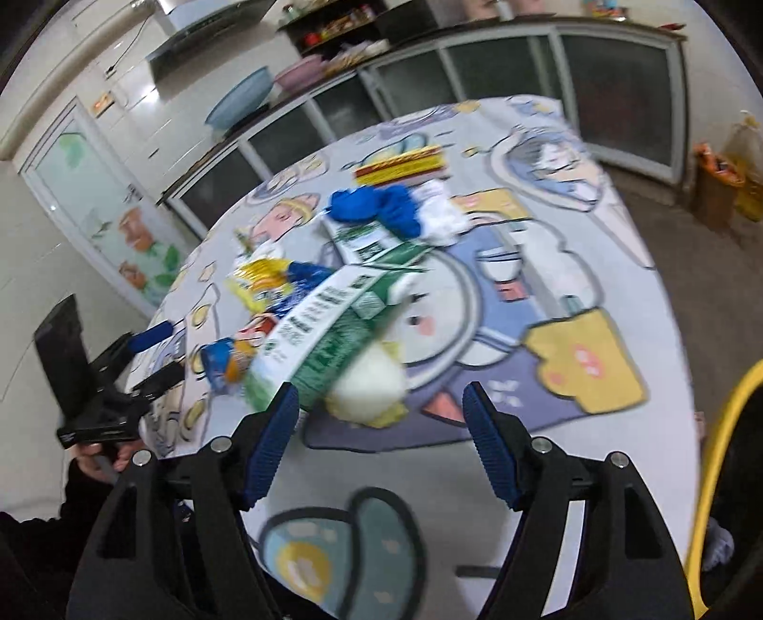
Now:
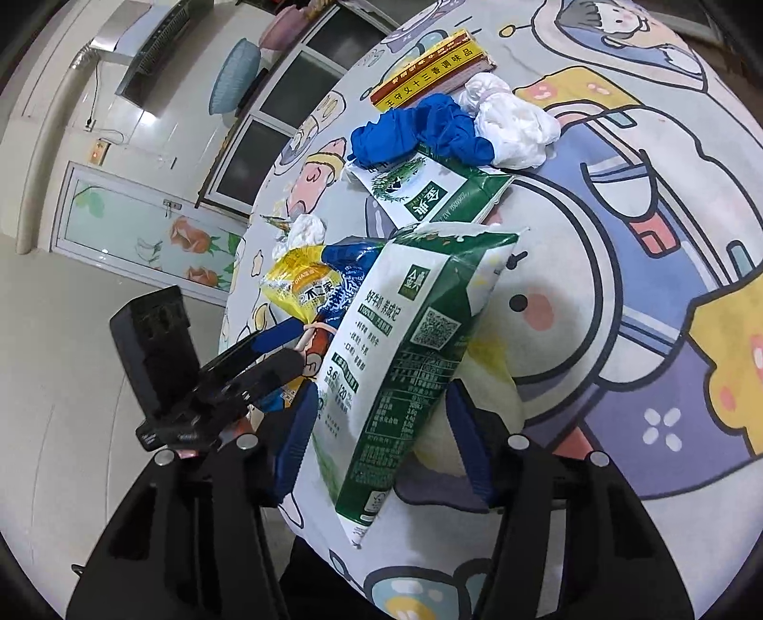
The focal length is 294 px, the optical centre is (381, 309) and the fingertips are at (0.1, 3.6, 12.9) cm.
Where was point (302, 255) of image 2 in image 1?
[269, 264]
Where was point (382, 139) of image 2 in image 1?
[353, 204]
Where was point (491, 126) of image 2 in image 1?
[426, 215]
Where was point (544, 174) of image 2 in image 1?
[450, 251]
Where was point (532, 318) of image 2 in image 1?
[421, 329]
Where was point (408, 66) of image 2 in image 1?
[388, 159]
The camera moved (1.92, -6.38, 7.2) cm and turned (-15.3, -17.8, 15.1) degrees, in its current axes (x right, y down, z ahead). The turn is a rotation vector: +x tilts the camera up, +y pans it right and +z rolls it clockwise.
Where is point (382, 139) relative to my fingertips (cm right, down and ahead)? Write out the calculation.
In image 1: (353, 204)
Lens distortion: too large to triangulate
Depth by eye ≈ 19.0 cm
Right of the camera ≈ 0.1 cm
Down from the camera ≈ -12.6 cm
Offset = (right, down, depth) - fingertips = (0.1, -12.6, 19.0) - (0.1, 3.6, 12.9) = (0.0, -16.2, 6.1) cm
Is that point where the fingertips would close? no
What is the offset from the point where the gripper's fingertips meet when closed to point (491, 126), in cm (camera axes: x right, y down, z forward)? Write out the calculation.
In image 1: (426, 215)
Lens distortion: too large to triangulate
Depth by eye ≈ 13.7 cm
Right of the camera ≈ 6.4 cm
Down from the camera ≈ -10.6 cm
Offset = (right, down, depth) - fingertips = (6.4, -10.6, 13.7) - (0.1, 3.6, 12.9) = (6.3, -14.2, 0.8) cm
Is that point where the fingertips would close? no
